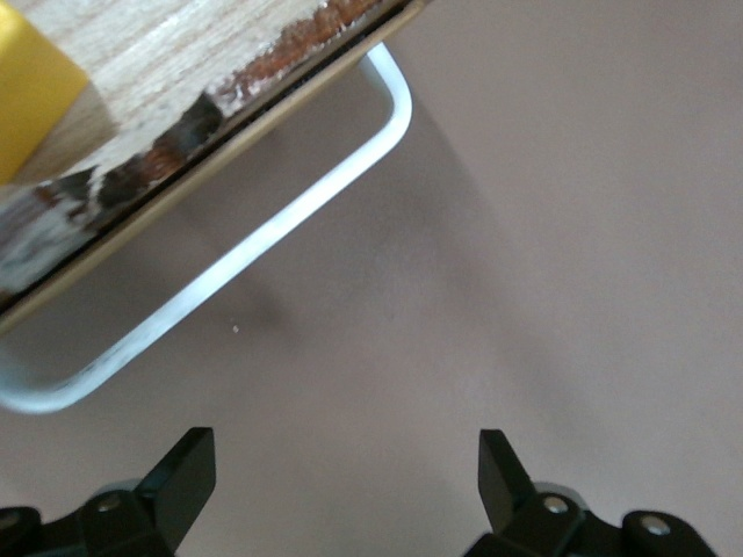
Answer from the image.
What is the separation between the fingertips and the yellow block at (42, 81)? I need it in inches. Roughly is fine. 6 inches.
